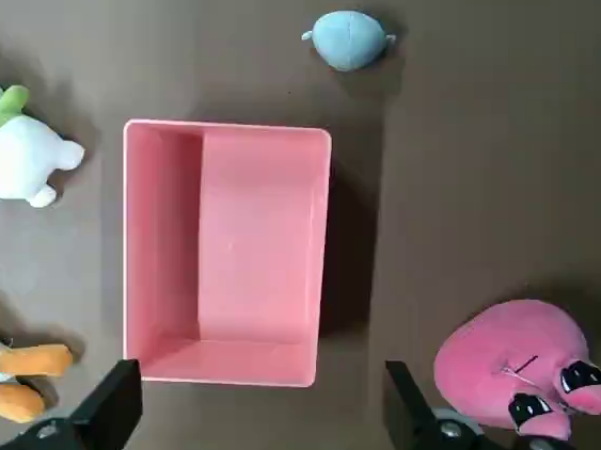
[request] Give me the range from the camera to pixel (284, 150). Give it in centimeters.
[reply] 57.7 cm.
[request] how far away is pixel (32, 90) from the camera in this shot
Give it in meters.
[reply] 0.554 m.
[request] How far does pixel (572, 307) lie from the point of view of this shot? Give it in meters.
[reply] 0.629 m.
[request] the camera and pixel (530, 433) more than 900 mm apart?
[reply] No.
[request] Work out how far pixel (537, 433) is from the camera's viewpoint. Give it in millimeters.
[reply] 460 mm.
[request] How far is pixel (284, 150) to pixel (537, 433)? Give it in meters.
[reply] 0.451 m.
